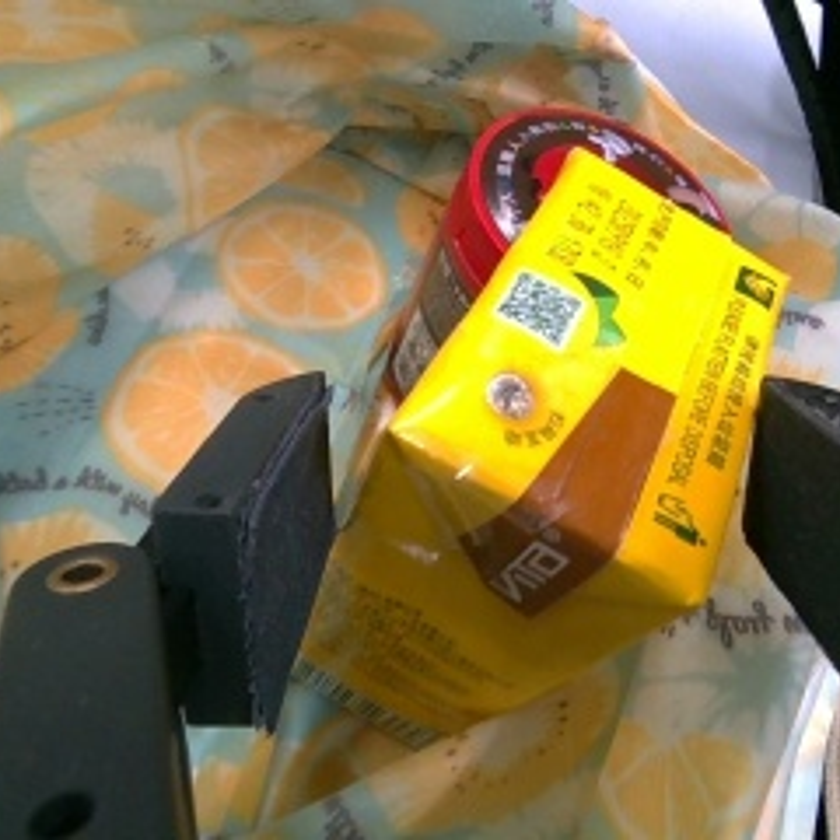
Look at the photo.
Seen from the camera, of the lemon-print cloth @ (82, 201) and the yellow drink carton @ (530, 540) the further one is the lemon-print cloth.
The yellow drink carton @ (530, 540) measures 3.9 cm across.
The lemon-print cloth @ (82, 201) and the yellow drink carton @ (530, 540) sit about 14.3 cm from each other.
